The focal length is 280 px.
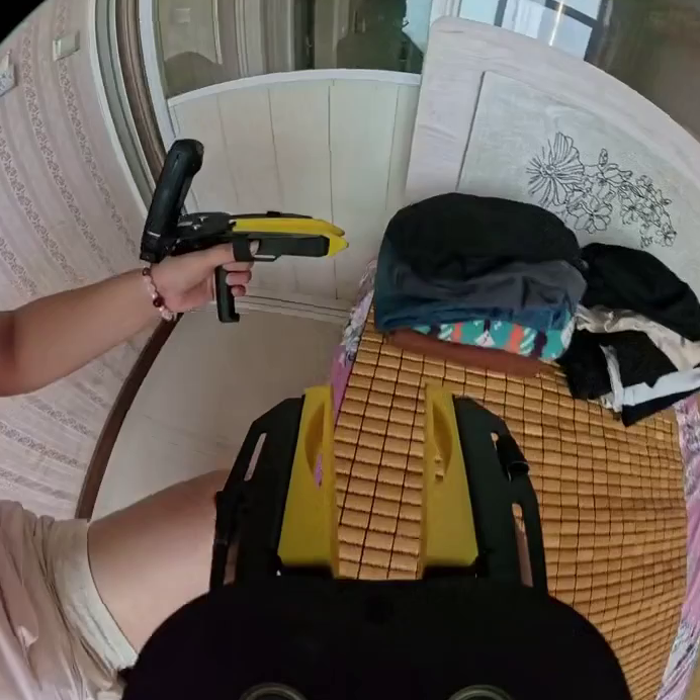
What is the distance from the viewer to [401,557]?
29.3 centimetres

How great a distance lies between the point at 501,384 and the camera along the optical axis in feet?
1.421

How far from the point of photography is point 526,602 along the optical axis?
34mm

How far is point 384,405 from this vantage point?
0.419m

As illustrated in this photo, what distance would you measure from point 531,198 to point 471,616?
0.551 m

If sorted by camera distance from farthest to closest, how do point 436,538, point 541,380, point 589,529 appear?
point 541,380
point 589,529
point 436,538

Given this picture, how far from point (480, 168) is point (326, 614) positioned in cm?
53.6

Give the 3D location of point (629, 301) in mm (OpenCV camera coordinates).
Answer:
(523, -113, 371)

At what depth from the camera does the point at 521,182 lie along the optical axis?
1.232 feet

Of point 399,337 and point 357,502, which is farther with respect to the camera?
point 399,337

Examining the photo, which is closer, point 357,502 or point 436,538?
point 436,538

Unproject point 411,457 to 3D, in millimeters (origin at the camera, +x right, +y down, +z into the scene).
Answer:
(84, 149, 370)

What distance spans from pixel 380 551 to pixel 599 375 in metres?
0.482

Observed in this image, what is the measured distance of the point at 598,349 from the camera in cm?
40.8

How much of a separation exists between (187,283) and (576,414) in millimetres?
612

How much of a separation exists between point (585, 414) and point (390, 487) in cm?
38.4

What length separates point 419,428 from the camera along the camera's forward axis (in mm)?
394

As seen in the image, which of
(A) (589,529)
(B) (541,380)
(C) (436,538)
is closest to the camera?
(C) (436,538)

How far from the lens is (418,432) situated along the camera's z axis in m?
0.391

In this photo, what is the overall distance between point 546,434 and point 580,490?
11.3cm

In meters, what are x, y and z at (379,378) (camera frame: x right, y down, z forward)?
(0.047, 0.045, 0.447)

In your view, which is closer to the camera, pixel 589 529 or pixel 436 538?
pixel 436 538

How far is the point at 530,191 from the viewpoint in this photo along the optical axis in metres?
0.381
